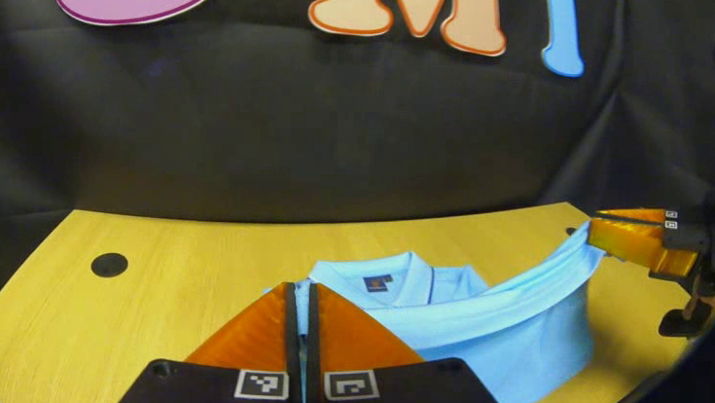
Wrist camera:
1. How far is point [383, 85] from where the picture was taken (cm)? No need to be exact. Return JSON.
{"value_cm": 39}
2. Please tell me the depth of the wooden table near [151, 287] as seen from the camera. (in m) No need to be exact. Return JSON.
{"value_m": 0.28}
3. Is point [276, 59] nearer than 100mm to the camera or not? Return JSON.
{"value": false}
